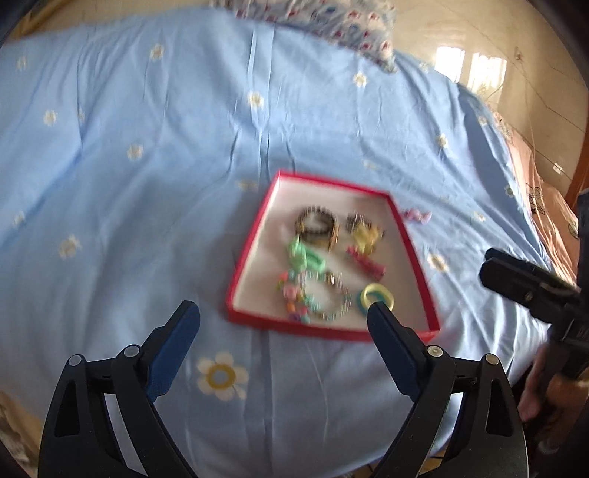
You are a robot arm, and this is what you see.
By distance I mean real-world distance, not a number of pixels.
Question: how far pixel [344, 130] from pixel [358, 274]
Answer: 44.9 centimetres

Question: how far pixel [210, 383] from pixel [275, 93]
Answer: 60.6 centimetres

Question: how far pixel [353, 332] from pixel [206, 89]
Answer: 58.7 centimetres

